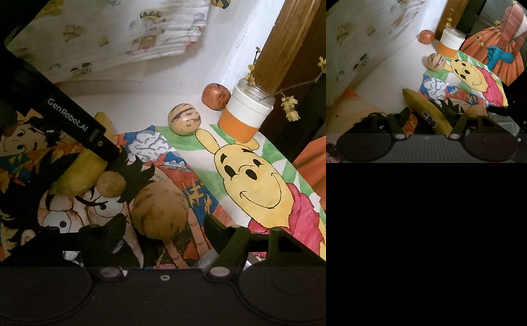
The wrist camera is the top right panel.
The real-world width of the striped round fruit near column 436, row 62 is close to 1.9 inches.
Looking at the striped round fruit near column 436, row 62 and the yellow banana near column 425, row 107, the one further back is the striped round fruit.
The camera's distance to the red apple near column 426, row 36 comes out to 12.6 inches.
